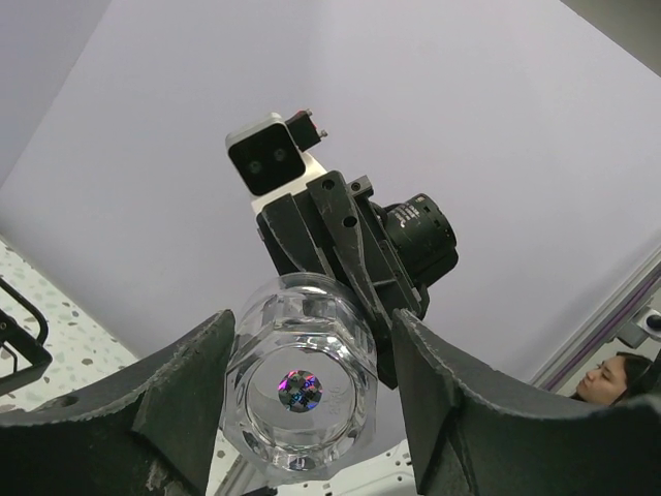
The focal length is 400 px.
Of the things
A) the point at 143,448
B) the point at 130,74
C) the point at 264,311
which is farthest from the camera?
the point at 130,74

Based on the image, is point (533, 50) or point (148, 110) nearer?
point (533, 50)

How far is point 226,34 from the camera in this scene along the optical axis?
0.708 meters

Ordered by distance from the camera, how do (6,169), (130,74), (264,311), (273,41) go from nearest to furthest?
(264,311)
(273,41)
(130,74)
(6,169)

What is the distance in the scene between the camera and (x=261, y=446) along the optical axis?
119mm

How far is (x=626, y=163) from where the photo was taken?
0.615 m

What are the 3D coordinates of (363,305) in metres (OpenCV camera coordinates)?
(0.011, 0.023, 0.169)

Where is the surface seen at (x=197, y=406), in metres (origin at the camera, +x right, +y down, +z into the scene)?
(-0.036, 0.040, 0.103)

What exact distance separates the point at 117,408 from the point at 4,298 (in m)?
0.785

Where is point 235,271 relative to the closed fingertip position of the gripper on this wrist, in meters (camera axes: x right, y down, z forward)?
(-0.181, 0.013, 0.608)

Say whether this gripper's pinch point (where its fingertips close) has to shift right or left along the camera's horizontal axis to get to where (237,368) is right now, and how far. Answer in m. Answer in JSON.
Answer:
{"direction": "left", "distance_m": 0.021}

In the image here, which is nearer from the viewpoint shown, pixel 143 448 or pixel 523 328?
pixel 143 448

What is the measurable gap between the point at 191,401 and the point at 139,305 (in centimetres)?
78.9

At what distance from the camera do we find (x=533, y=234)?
0.651 meters

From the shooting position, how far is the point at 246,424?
0.392 feet

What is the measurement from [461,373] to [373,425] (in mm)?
47

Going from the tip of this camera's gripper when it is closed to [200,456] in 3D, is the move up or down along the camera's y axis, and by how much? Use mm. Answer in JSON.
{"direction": "down", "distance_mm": 30}

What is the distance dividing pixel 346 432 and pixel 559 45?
70.4cm

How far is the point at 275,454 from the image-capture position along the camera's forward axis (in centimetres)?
11.9

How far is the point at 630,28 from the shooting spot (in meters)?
0.610

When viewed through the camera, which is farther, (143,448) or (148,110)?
(148,110)

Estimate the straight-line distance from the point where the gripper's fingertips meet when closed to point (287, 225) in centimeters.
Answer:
9.8

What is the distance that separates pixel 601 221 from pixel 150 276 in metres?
0.808

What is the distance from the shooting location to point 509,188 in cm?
65.0

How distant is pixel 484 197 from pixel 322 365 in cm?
60.8

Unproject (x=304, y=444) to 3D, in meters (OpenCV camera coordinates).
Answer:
(-0.010, 0.058, 0.119)

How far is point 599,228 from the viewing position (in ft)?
2.076
